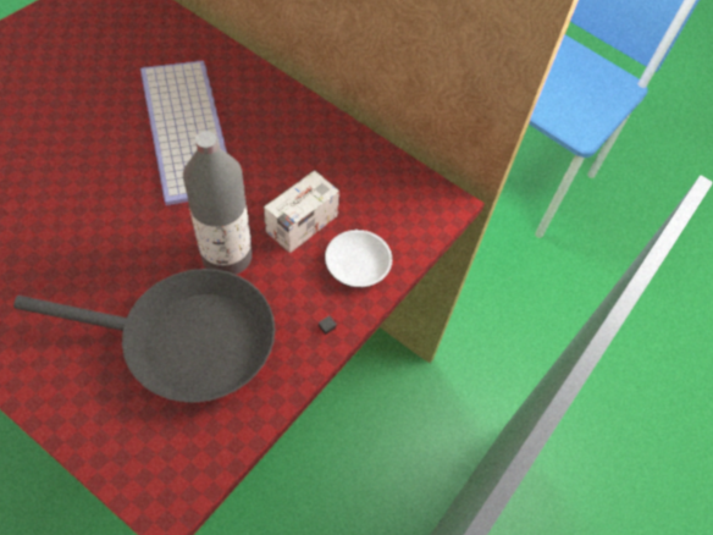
camera to the keyboard seen at (178, 119) distance pls
A rough figure will do.
Around 1.4 meters.
If you measured from the camera, would the box seen at (302, 211) or the bottle seen at (217, 207) be closer?
The bottle is nearer the lens.
Given the spot at (171, 368) and the spot at (214, 114), return the one closer to the camera.
The spot at (171, 368), by the look of it.
Find the distance between the bowl seen at (358, 258) and the camera. A rough figure will do.
Around 1.3 meters.
Who's closer to the camera, the spot at (681, 12) or the spot at (360, 244)?
That's the spot at (360, 244).
Estimate the camera's range to the spot at (98, 325). A rough figure will do.
That's 1.1 meters.
What's the range from the camera to the spot at (501, 26)? A rough figure will do.
It's 1.1 meters away.
